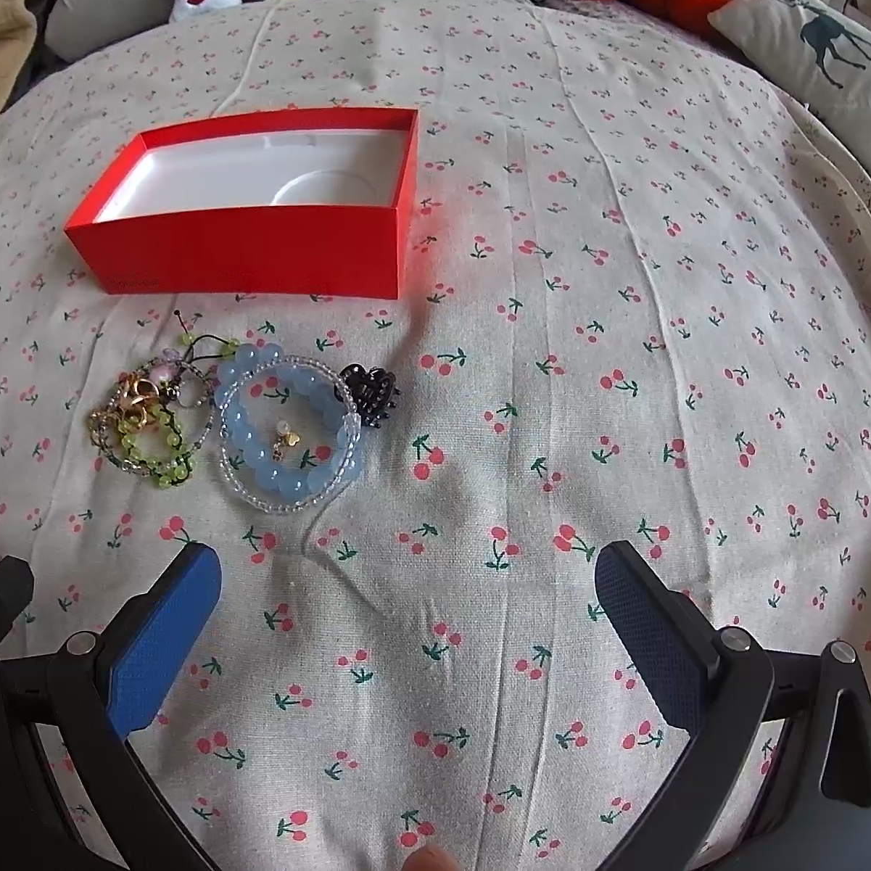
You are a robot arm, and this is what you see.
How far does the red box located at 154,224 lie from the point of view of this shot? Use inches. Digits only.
6.5
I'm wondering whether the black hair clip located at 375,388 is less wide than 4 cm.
Yes.
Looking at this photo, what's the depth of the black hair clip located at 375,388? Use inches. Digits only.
6.8
